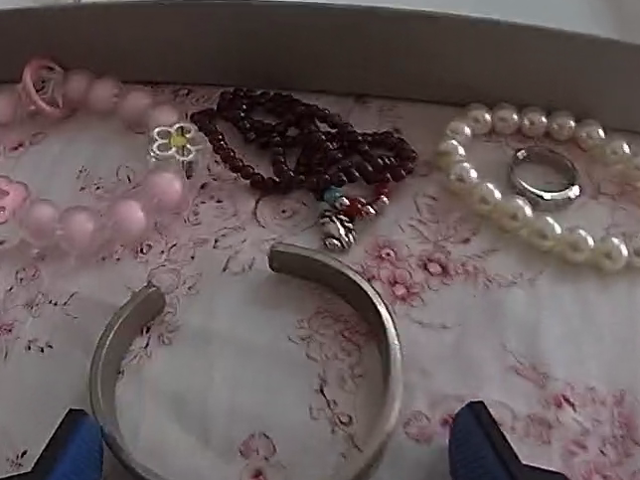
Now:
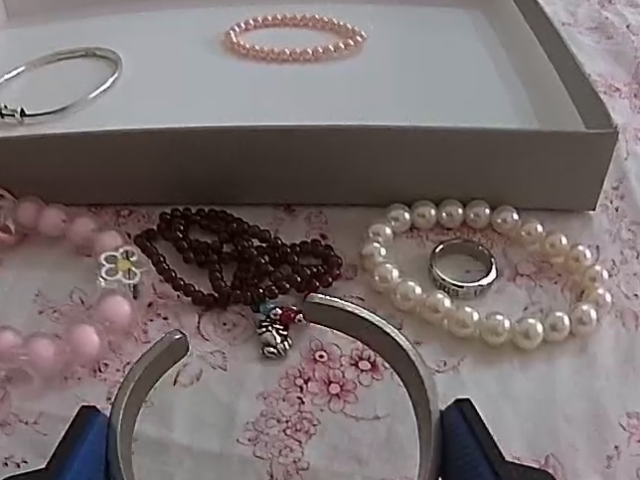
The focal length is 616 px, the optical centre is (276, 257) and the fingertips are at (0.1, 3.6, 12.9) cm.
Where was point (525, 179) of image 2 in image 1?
[612, 94]
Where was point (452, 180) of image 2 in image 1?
[537, 86]
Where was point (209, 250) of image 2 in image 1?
[272, 132]
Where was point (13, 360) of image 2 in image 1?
[48, 235]
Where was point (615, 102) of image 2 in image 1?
out of view
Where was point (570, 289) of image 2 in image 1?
out of view
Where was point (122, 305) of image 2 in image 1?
[173, 183]
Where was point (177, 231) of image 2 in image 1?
[239, 110]
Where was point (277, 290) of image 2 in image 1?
[345, 178]
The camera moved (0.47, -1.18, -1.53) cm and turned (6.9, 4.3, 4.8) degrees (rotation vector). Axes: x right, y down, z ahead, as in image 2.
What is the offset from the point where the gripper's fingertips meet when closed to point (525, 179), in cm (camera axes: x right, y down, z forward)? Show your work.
Match in image 1: (612, 94)
Lens distortion: too large to triangulate
Depth by eye: about 19.3 cm
Right of the camera: about 8.3 cm
Down from the camera: about -2.6 cm
Offset = (right, down, depth) - fingertips = (8.3, -2.6, 19.3) - (0.1, 3.6, 12.9) = (8.2, -6.2, 6.4) cm
Would closing now pinch that exact spot? no
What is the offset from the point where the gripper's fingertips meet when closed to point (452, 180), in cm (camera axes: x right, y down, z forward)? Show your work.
Match in image 1: (537, 86)
Lens distortion: too large to triangulate
Depth by eye: about 19.6 cm
Right of the camera: about 5.8 cm
Down from the camera: about -2.6 cm
Offset = (right, down, depth) - fingertips = (5.8, -2.6, 19.6) - (0.1, 3.6, 12.9) = (5.7, -6.2, 6.7) cm
Would closing now pinch that exact spot? no
